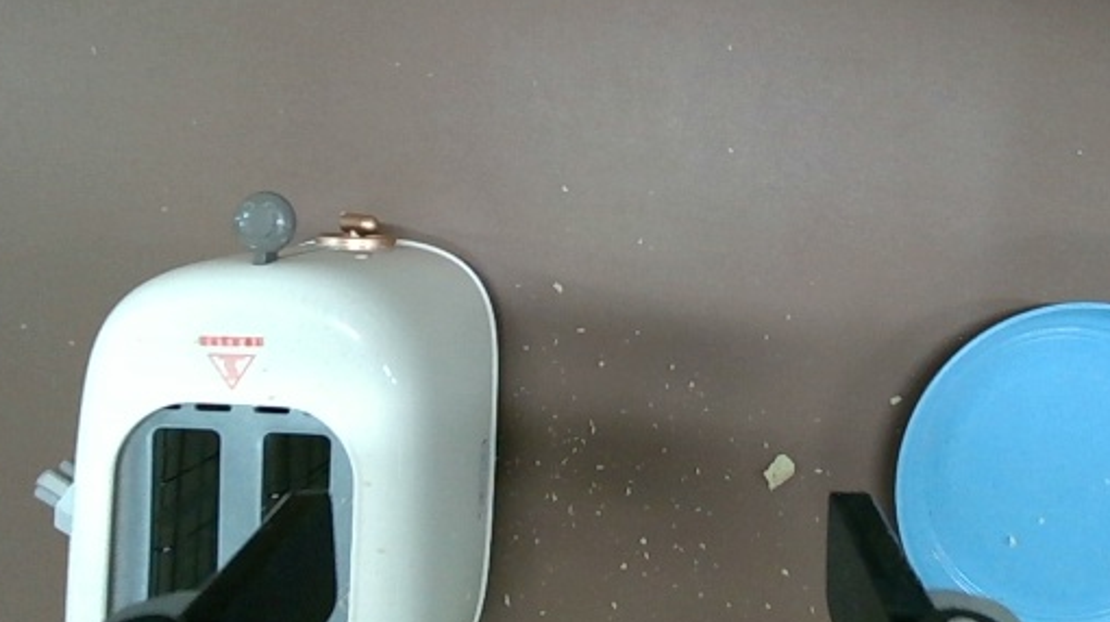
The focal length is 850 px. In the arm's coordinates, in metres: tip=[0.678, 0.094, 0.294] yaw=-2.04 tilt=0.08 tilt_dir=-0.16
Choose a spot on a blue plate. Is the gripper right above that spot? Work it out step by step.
Blue plate: at (1087, 475)
Spot straight below the gripper: (633, 299)
Error right in the image ≈ 0.247 m
Error up in the image ≈ -0.100 m
Image right, in the arm's axes = (cos(yaw), sin(yaw)) = (cos(-2.04), sin(-2.04)) = (-0.452, -0.892)
Image up, in the arm's axes = (-sin(yaw), cos(yaw)) = (0.892, -0.452)
Move = error right × image right + error up × image up = 0.247 × (-0.452, -0.892) + (-0.100) × (0.892, -0.452) = (-0.201, -0.175) m
Goal = tip + move = (0.678, 0.094) + (-0.201, -0.175) = (0.477, -0.081) m
Length of the move = √((-0.201)² + (-0.175)²) = 0.267 m
Lined up (within 0.02 m)? 0.267 ≥ 0.02, so no
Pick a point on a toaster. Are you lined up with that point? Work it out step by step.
Toaster: at (277, 368)
Spot straight below the gripper: (633, 299)
Error right in the image ≈ -0.125 m
Error up in the image ≈ -0.001 m
Image right, in the arm's axes = (cos(yaw), sin(yaw)) = (cos(-2.04), sin(-2.04)) = (-0.452, -0.892)
Image up, in the arm's axes = (-sin(yaw), cos(yaw)) = (0.892, -0.452)
Move = error right × image right + error up × image up = -0.125 × (-0.452, -0.892) + (-0.001) × (0.892, -0.452) = (0.056, 0.112) m
Goal = tip + move = (0.678, 0.094) + (0.056, 0.112) = (0.734, 0.206) m
Length of the move = √(0.056² + 0.112²) = 0.125 m
Lined up (within 0.02 m)? 0.125 ≥ 0.02, so no
